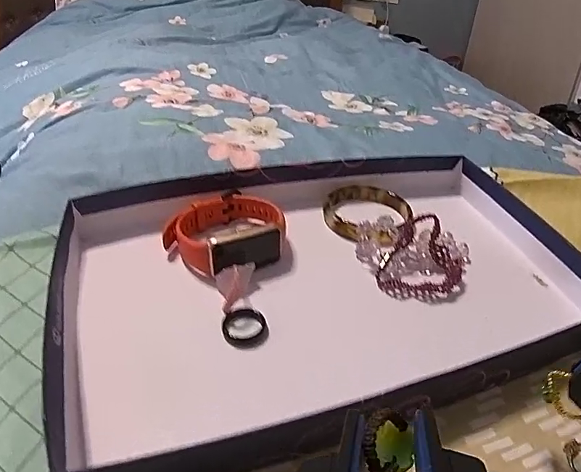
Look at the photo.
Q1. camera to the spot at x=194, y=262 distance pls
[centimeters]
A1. 24.6 centimeters

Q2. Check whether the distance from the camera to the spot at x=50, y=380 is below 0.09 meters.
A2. no

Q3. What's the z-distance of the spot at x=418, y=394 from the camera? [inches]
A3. 6.4 inches

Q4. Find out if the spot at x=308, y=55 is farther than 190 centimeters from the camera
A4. no

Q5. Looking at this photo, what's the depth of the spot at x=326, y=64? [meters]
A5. 1.093 meters

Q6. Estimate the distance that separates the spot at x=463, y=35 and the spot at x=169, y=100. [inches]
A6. 94.4 inches

